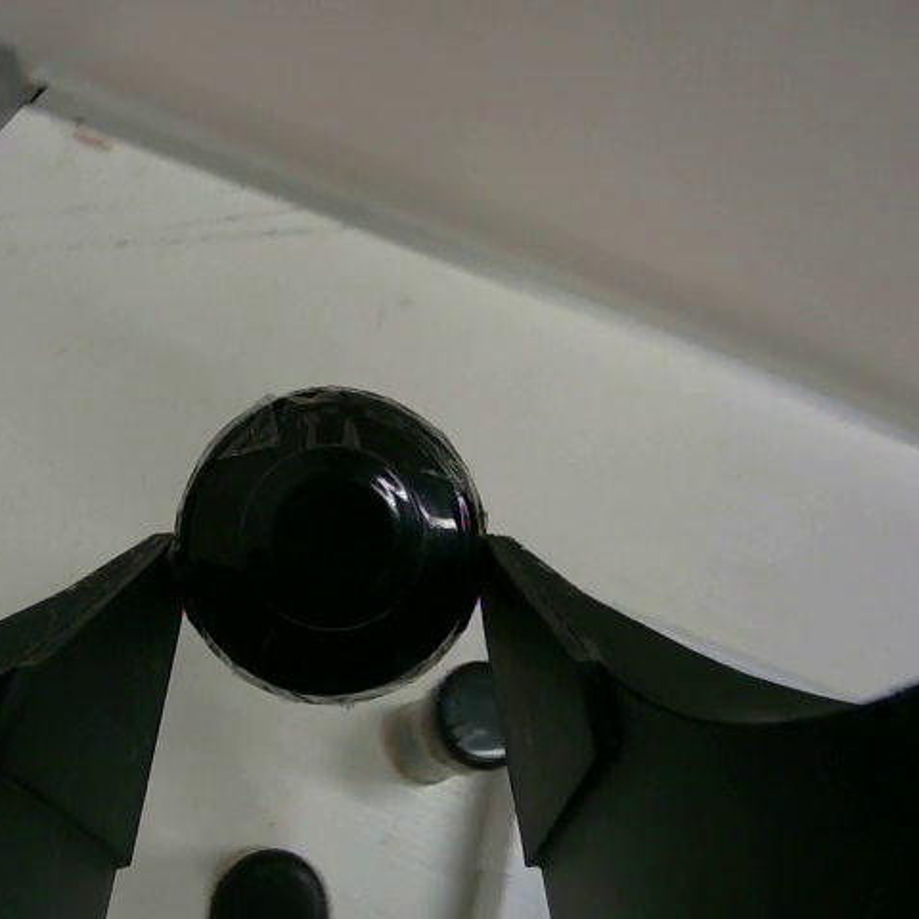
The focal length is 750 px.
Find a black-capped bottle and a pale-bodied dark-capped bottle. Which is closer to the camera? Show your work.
Black-capped bottle: pixel (328, 542), depth: about 12.5 cm
Pale-bodied dark-capped bottle: pixel (456, 718), depth: about 28.3 cm
Comparison: 12.5 < 28.3
Closer: black-capped bottle
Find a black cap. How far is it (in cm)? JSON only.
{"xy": [270, 887], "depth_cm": 24.8}
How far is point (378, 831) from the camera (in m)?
0.357
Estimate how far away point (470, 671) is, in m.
0.293
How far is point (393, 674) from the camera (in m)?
0.132
